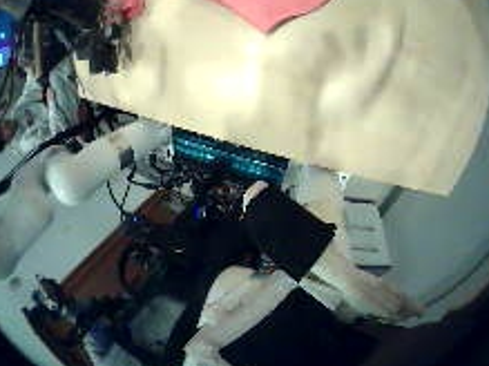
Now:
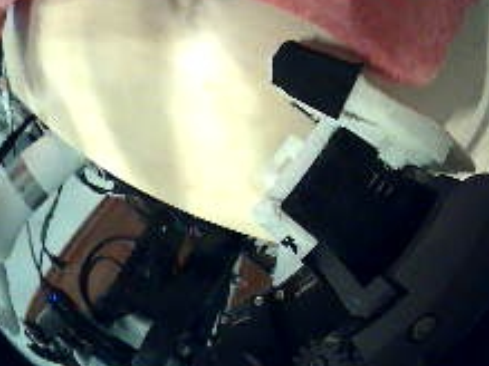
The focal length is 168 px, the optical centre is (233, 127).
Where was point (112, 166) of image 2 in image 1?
[205, 126]
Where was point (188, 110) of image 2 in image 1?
[258, 86]
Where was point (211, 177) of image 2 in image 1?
[263, 115]
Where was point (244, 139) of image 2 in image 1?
[276, 94]
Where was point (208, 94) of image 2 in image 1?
[265, 80]
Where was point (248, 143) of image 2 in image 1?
[278, 95]
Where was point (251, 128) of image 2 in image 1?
[278, 89]
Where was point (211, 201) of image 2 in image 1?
[262, 132]
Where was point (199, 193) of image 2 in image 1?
[257, 127]
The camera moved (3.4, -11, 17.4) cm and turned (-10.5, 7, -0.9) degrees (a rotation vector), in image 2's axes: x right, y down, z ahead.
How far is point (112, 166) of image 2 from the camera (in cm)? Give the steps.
In image 1: (205, 126)
Lens distortion: too large to triangulate
Depth by eye ≈ 16.0 cm
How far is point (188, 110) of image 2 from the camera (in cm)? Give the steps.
In image 1: (258, 86)
Lens distortion: small
Corrected for the turn = (258, 86) rotated by (10.5, -7, 0.9) degrees = (239, 52)
Disparity in y = 52 − 110 = -58 px
Pixels from centre = 52 − 127 = -75 px
Depth = (focal length × move down − pixels from centre × move ahead) / disparity = (168 × (-11) − (-75) × 17.4) / (-58) = (-1848 − (-1305)) / (-58) = -543 / (-58) = 9.4 cm
